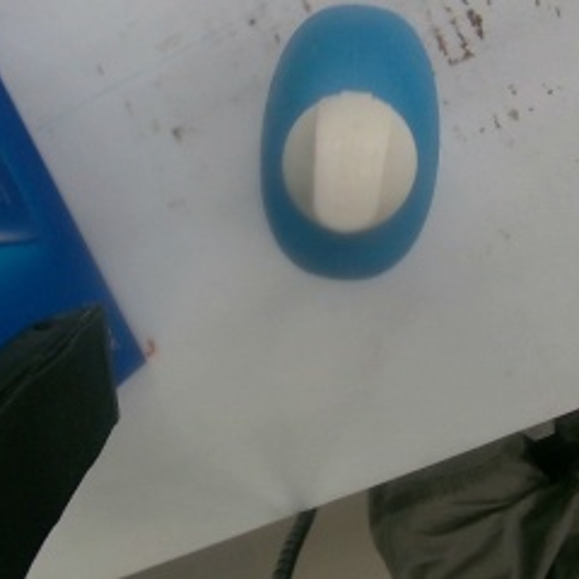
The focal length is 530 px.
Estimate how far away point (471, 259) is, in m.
0.315
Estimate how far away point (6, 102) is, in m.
0.306
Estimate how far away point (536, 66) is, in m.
0.291
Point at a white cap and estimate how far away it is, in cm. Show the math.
Pixel: (351, 145)
Edge pixels: (301, 209), (397, 114)
Size in pixels = sqrt((397 - 301)**2 + (209 - 114)**2) = 135 px
True size ~ 3.2 cm
Depth = focal length * true size / size in pixels = 530 * 3.2 / 135 = 12.6 cm
